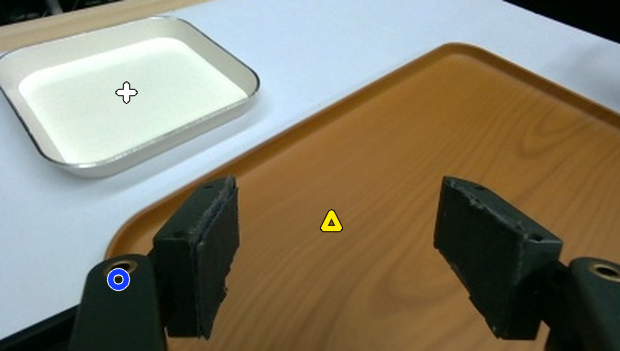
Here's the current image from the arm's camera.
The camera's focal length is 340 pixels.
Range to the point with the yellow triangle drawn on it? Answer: 8.0 in.
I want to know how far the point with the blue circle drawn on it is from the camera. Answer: 2.4 in.
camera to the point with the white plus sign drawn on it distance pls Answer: 10.6 in.
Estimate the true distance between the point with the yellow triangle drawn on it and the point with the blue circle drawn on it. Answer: 5.9 in.
